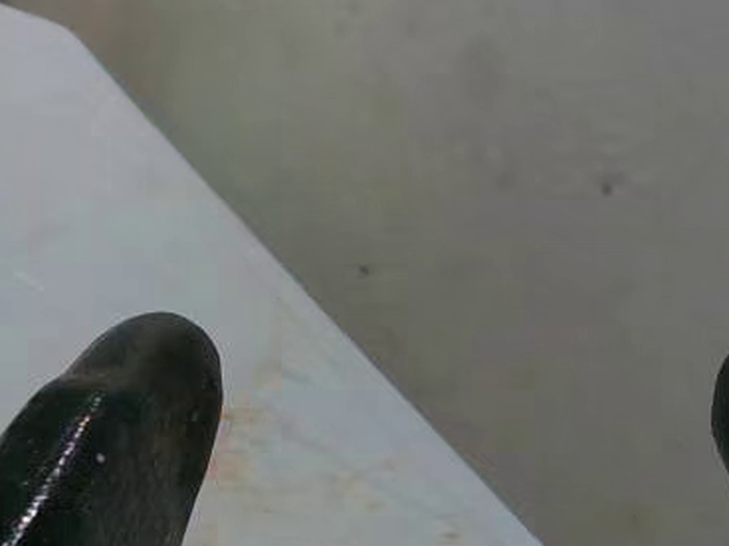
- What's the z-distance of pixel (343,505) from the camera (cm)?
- The depth is 27.6 cm.
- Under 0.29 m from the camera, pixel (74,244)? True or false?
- false
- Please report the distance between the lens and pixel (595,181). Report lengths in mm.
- About 587 mm from the camera.
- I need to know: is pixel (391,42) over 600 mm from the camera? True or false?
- true
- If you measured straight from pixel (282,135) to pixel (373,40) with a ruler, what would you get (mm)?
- Estimated: 150 mm.
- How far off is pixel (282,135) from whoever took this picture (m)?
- 0.904 m from the camera.
